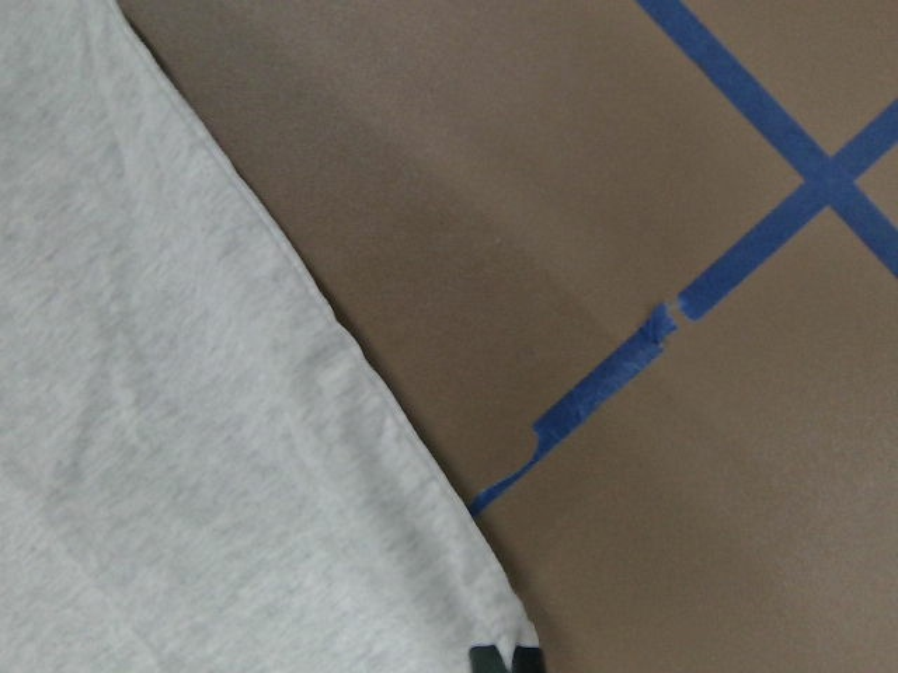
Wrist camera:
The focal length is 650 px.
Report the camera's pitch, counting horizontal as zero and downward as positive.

85°

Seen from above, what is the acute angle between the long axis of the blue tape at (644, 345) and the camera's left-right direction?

44°

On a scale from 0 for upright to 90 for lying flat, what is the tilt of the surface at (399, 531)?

82°

